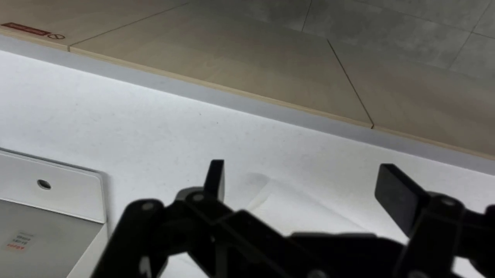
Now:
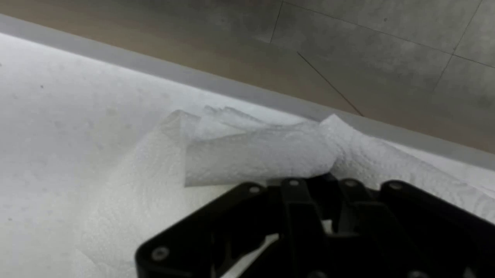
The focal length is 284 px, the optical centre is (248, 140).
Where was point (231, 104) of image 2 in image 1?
[304, 130]
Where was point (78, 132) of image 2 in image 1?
[232, 141]
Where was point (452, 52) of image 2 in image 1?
[471, 30]
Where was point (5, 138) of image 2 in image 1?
[196, 144]
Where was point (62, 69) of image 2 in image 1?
[229, 116]
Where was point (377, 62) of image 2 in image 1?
[400, 41]
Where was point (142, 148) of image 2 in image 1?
[262, 149]
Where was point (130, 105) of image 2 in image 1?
[257, 130]
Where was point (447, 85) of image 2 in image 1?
[464, 60]
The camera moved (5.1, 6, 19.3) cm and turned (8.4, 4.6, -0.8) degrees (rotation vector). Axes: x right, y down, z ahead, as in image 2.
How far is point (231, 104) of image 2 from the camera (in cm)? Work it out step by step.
In image 1: (304, 130)
Lens distortion: small
With the camera's turn undone = (304, 130) rotated by (-8.4, -4.6, 0.8) degrees = (281, 172)
Disparity in y = 172 - 104 = 68 px
Pixels from centre = 172 - 140 = 32 px
Depth = (focal length × move down - pixels from centre × move ahead) / disparity = (284 × 6 - 32 × 19.3) / 68 = (1704 - 617.6) / 68 = 1086.4 / 68 = 16.0 cm
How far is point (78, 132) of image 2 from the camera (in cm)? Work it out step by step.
In image 1: (232, 141)
Lens distortion: small
With the camera's turn undone = (232, 141) rotated by (-8.4, -4.6, 0.8) degrees = (208, 183)
Disparity in x = 208 - 78 = 130 px
Pixels from centre = 208 - 248 = -40 px
Depth = (focal length × move right - pixels from centre × move ahead) / disparity = (284 × 5.1 - (-40) × 19.3) / 130 = (1448.4 - (-772)) / 130 = 2220.4 / 130 = 17.1 cm
